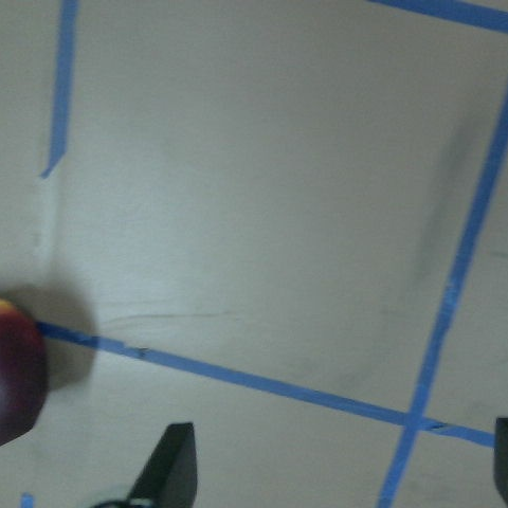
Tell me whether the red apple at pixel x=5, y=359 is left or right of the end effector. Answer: left
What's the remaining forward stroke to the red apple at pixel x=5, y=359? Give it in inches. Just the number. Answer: 4.4
